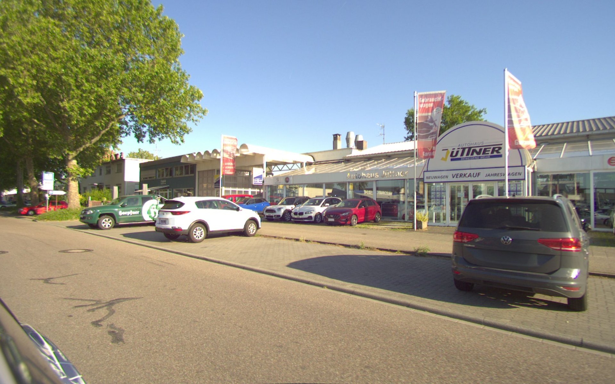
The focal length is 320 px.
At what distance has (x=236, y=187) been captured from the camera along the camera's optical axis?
40.2 m

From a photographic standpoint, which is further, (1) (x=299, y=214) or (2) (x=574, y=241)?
(1) (x=299, y=214)

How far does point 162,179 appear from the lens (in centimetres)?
4329

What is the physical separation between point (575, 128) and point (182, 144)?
28.2 metres

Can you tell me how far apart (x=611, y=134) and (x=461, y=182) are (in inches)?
424

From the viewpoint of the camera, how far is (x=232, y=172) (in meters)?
25.1

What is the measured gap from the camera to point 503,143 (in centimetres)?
1419

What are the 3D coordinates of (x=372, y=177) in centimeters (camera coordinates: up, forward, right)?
(84, 2102, 458)

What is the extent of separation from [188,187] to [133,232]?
2104 centimetres

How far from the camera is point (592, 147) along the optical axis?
16553 mm

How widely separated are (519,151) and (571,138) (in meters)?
8.94

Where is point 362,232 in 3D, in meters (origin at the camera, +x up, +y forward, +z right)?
(-1.94, 15.34, 2.87)

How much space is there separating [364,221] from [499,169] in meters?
7.06

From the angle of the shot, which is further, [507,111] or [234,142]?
[234,142]

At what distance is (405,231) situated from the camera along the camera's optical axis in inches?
604

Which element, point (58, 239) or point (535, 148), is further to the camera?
point (58, 239)

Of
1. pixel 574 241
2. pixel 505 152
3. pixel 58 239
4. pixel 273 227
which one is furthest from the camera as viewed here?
pixel 273 227

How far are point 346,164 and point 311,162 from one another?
14.6ft

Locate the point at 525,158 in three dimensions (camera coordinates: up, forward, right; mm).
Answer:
(1343, 13635, 9492)

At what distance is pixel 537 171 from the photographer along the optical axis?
1525 centimetres

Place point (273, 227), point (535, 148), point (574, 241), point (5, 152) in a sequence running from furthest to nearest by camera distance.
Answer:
1. point (5, 152)
2. point (273, 227)
3. point (535, 148)
4. point (574, 241)

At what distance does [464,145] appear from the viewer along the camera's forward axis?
50.0 ft

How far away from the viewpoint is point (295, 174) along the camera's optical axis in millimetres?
28766
